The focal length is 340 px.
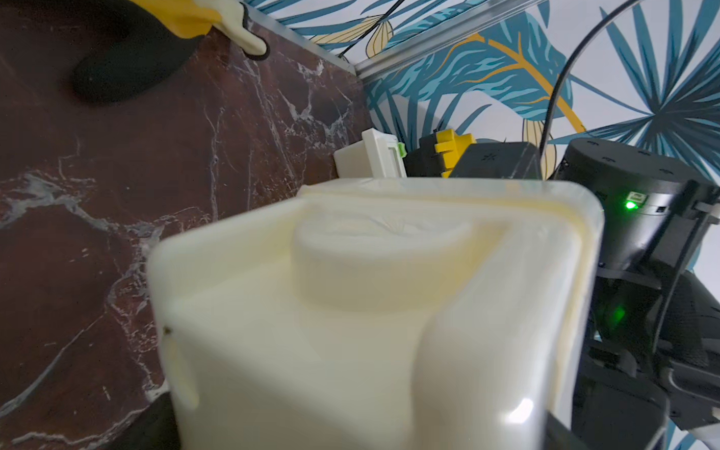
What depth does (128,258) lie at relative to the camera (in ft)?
0.681

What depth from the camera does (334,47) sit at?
0.605 m

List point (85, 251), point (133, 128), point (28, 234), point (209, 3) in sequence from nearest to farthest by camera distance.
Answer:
point (28, 234) → point (85, 251) → point (133, 128) → point (209, 3)

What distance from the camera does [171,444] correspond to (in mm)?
85

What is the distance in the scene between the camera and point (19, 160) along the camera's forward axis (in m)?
0.165

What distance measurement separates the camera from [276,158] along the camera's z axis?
0.372 meters

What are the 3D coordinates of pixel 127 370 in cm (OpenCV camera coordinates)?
(-13.7, 7.9, 19.6)

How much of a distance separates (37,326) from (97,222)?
5.8 centimetres

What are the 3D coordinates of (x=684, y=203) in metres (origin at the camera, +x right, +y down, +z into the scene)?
(0.171, -0.011, 0.191)

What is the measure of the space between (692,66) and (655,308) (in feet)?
1.887

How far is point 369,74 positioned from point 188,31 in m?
0.530

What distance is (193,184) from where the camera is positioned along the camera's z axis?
263 millimetres

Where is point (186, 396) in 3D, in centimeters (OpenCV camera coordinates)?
(-3.9, 3.6, 7.6)

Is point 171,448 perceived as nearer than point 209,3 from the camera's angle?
Yes

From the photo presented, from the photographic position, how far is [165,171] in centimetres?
24.2

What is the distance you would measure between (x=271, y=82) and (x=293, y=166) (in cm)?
9.5

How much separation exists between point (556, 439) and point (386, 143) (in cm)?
40.2

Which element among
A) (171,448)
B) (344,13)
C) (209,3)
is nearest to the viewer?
(171,448)

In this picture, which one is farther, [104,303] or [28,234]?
[104,303]

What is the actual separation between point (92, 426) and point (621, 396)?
24.4 centimetres

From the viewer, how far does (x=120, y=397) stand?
191mm

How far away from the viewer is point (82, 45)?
0.202 metres

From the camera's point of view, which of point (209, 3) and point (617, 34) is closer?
point (209, 3)
